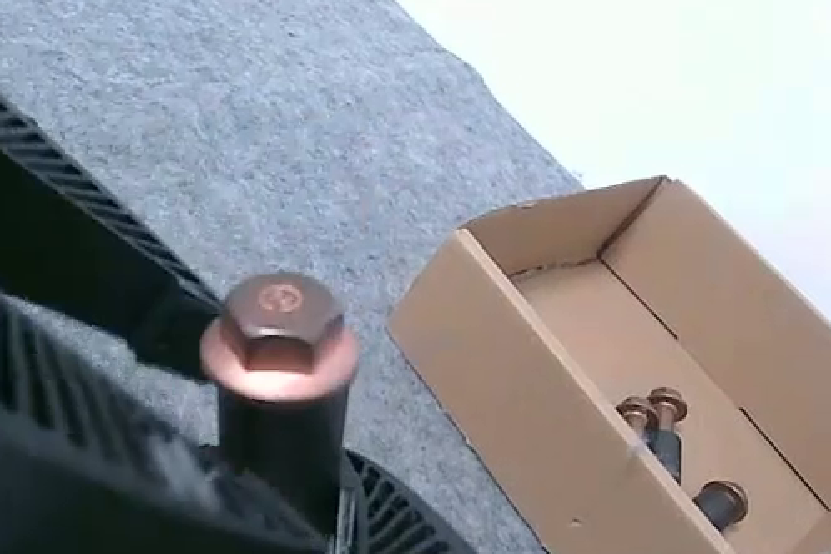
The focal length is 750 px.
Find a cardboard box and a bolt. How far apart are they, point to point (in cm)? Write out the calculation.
Cardboard box: at (556, 309), depth ≈ 40.7 cm
Bolt: at (644, 414), depth ≈ 36.1 cm
Difference in the image plane ≈ 5.8 cm
Depth difference = 40.7 − 36.1 = 4.6 cm
Total distance = √(difference in the image plane² + depth difference²) = √(5.8² + 4.6²) = 7.4 cm
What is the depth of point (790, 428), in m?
0.398
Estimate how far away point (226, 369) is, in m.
0.103
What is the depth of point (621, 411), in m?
0.361
